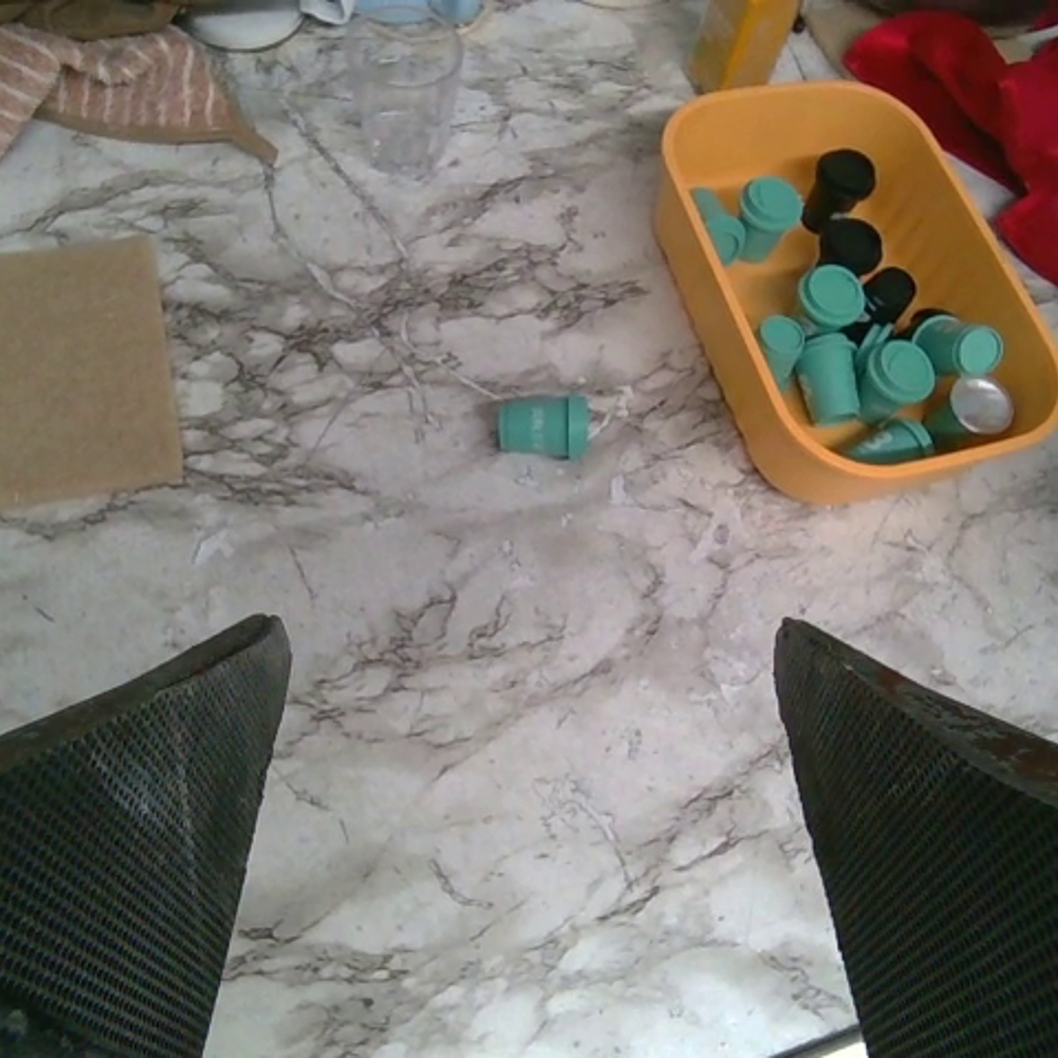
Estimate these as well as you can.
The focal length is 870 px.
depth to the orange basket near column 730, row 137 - 50.1 centimeters.
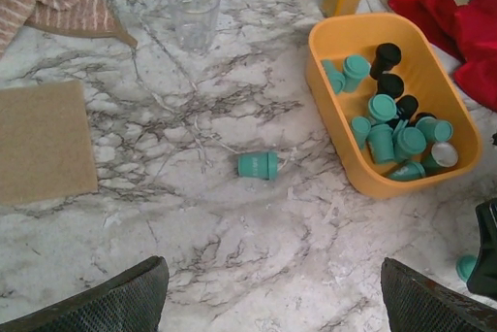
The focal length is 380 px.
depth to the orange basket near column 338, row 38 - 50.4 centimeters.
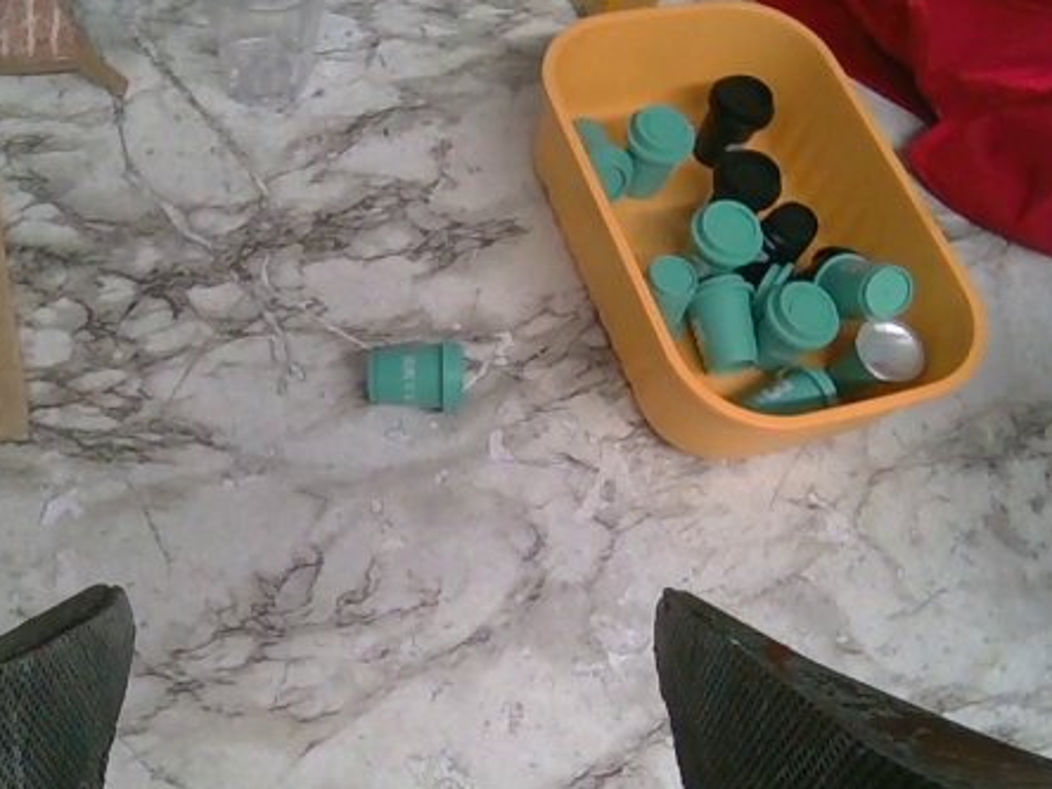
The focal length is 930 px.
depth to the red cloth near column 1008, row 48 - 55.4 centimeters.
